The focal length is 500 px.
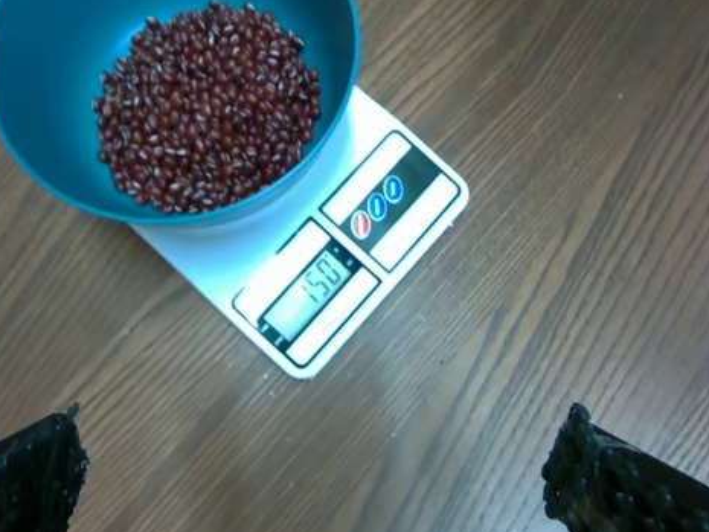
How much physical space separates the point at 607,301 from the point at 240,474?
237 mm

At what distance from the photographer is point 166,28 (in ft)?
0.886

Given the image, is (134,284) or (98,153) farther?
(134,284)

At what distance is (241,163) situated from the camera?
25.3 cm

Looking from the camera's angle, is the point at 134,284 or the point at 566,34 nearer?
the point at 134,284

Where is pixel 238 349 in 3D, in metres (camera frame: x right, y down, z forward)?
(-0.068, 0.049, 0.287)

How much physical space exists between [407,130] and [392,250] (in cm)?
7.3

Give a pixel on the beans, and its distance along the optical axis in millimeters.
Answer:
[209, 99], 255 millimeters

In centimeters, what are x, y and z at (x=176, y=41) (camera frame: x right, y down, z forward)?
(-9.7, -12.2, 26.3)

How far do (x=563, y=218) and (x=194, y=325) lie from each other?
233 mm

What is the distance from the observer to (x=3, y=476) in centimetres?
7.1

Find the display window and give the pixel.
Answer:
(320, 282)

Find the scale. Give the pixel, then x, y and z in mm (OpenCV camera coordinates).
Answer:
(407, 221), at (30, -26, 290)

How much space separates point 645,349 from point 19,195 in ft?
1.293

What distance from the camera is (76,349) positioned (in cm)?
28.3

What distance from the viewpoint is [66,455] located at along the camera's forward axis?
0.088 meters

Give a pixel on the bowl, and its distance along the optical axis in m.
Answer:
(26, 99), 0.225 m

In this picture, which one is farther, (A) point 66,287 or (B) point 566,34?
(B) point 566,34

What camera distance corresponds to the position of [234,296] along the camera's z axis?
274 mm

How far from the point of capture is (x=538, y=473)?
0.926 feet

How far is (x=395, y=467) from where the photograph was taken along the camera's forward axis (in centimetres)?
27.9
